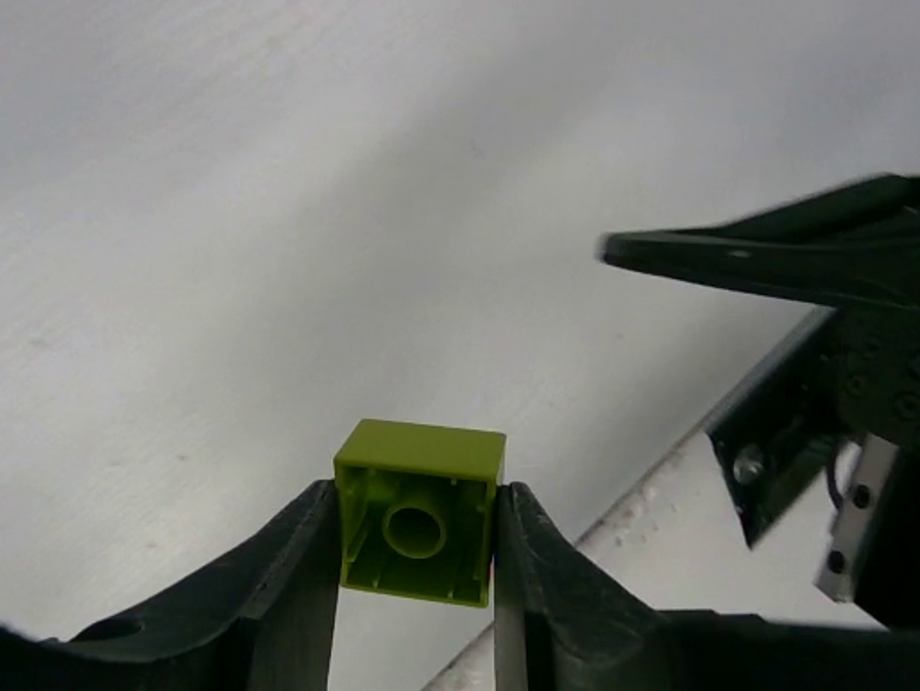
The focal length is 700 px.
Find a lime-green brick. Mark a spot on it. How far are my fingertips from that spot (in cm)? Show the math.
Where the fingertips would meet: at (409, 499), depth: about 14.9 cm
Lime-green brick: at (416, 487), depth: about 14.1 cm
Ahead = object depth - fingertip depth = 14.1 - 14.9 = -0.8 cm
Right of the fingertips: about 0.2 cm
Down from the fingertips: about -0.3 cm
Distance = sqrt(ahead^2 + right^2 + down^2) = sqrt((-0.8)^2 + 0.2^2 + (-0.3)^2) = 0.9 cm
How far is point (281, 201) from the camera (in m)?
0.27
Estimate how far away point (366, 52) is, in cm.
27.1
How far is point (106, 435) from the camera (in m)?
0.26
